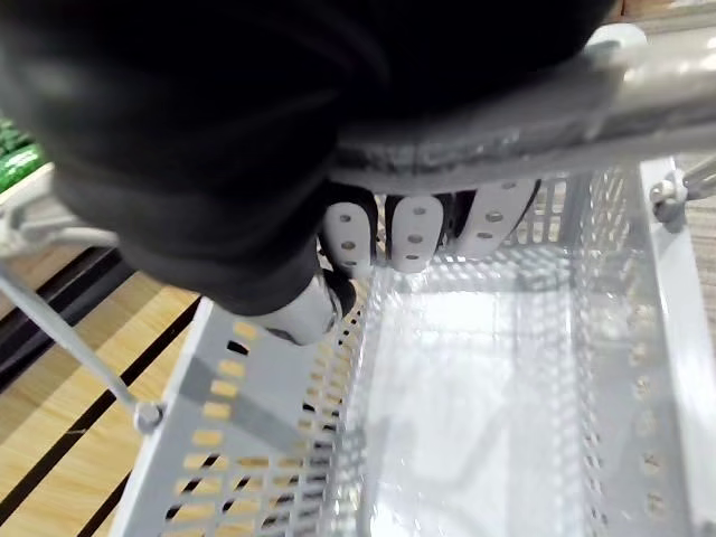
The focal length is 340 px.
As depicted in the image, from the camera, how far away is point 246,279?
71 mm

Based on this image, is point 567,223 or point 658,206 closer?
point 658,206

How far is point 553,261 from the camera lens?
1.145ft

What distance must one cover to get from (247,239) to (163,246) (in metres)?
0.015

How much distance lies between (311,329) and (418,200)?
5.1 centimetres

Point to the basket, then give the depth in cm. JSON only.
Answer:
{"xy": [256, 449], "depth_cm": 22.1}

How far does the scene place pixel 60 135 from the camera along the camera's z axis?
1.73 inches

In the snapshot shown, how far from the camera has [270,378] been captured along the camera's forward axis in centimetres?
23.3

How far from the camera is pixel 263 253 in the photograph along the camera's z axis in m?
0.067

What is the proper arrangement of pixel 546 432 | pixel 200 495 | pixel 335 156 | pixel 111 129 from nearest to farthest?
pixel 111 129, pixel 335 156, pixel 200 495, pixel 546 432

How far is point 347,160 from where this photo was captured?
2.51 inches

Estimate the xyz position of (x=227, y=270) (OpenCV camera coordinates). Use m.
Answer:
(-0.024, -0.002, 0.067)

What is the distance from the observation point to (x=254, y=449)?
21.9 cm

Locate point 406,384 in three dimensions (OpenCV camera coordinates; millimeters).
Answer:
(58, 103, 337)

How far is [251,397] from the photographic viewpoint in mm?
215

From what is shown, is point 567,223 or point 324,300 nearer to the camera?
point 324,300

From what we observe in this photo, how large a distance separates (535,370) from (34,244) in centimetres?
36.2
